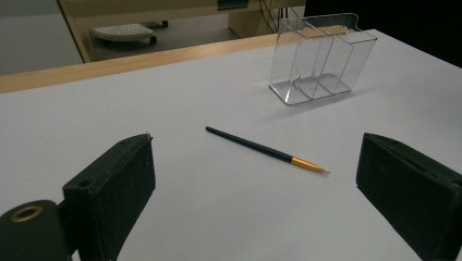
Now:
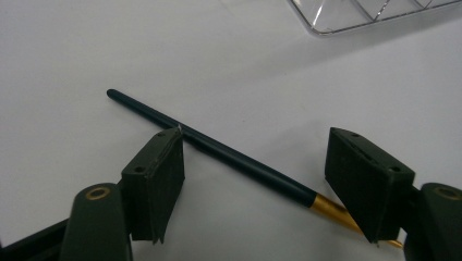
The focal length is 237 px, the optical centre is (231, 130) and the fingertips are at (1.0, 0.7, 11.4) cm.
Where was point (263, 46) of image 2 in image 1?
[265, 110]
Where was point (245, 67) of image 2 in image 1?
[258, 118]
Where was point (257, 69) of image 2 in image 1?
[263, 119]
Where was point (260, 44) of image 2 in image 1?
[263, 109]
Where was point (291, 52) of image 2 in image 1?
[277, 112]
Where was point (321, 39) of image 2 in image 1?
[290, 107]
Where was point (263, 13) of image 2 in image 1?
[263, 98]
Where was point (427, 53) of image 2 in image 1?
[336, 111]
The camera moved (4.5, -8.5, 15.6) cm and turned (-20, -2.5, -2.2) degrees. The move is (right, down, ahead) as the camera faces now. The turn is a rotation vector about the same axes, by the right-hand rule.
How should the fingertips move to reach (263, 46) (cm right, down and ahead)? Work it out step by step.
Match in image 1: (265, 110)
Lens distortion: small
Without the rotation = (265, 110) rotated by (20, 2.5, 2.2) degrees = (282, 22)
Disparity in y = 22 - 46 = -24 px
Pixels from centre = 22 - 130 = -108 px
Depth = (focal length * move down - pixels from centre * move ahead) / disparity = (237 * (-8.5) - (-108) * 15.6) / (-24) = (-2014.5 - (-1684.8)) / (-24) = -329.7 / (-24) = 13.7 cm
Right of the camera = (x - centre x) * depth / focal length = (263 - 231) * 13.7 / 237 = 1.8 cm
Down from the camera = (y - centre y) * depth / focal length = (46 - 130) * 13.7 / 237 = -4.9 cm
Offset = (right, down, depth) - fingertips = (1.8, -4.9, 13.7) - (1.0, 0.7, 11.4) = (0.8, -5.6, 2.3) cm
Is that point where the fingertips would close? no
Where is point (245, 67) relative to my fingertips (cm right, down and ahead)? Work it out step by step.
Match in image 1: (258, 118)
Lens distortion: small
Without the rotation = (258, 118) rotated by (20, 2.5, 2.2) degrees = (274, 31)
Disparity in y = 31 - 67 = -36 px
Pixels from centre = 31 - 130 = -99 px
Depth = (focal length * move down - pixels from centre * move ahead) / disparity = (237 * (-8.5) - (-99) * 15.6) / (-36) = (-2014.5 - (-1544.4)) / (-36) = -470.1 / (-36) = 13.1 cm
Right of the camera = (x - centre x) * depth / focal length = (245 - 231) * 13.1 / 237 = 0.8 cm
Down from the camera = (y - centre y) * depth / focal length = (67 - 130) * 13.1 / 237 = -3.5 cm
Offset = (right, down, depth) - fingertips = (0.8, -3.5, 13.1) - (1.0, 0.7, 11.4) = (-0.2, -4.2, 1.7) cm
Is that point where the fingertips would close? no
